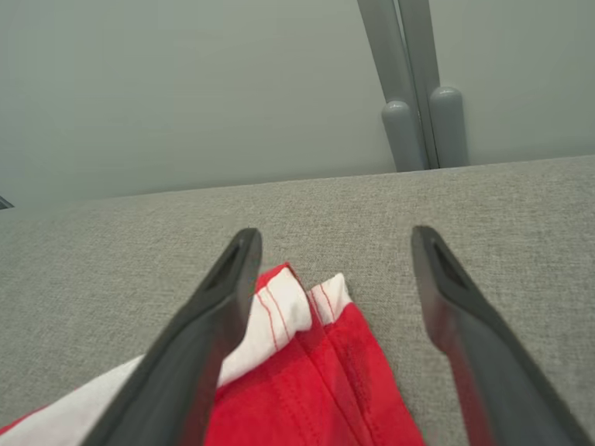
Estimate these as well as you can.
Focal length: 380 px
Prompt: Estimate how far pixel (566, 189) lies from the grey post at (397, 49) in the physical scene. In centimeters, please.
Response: 32.5 cm.

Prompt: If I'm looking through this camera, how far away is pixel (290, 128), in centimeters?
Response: 55.1 cm.

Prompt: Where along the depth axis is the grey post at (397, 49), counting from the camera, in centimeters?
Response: 42.2 cm.

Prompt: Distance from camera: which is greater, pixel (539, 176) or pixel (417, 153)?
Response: Pixel (417, 153).

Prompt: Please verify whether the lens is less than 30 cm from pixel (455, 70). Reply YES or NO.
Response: NO.

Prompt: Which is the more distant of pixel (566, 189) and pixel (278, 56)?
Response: Pixel (278, 56).

